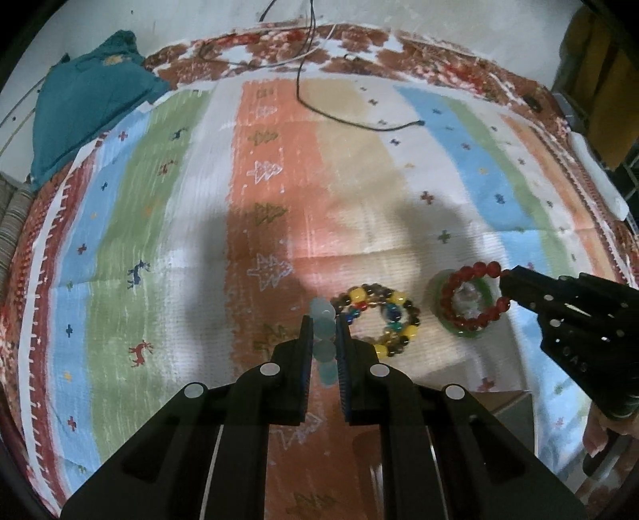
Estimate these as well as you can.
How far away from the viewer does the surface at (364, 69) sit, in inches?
17.7 in from the camera.
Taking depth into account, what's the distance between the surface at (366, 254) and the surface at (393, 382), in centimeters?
Around 17.5 cm.
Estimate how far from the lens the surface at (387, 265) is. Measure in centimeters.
The surface at (387, 265) sits about 23.6 cm away.
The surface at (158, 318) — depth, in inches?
That's 7.4 in.
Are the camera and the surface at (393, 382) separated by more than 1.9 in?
Yep.
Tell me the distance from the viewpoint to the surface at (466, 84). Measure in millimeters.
Estimated at 502 mm.
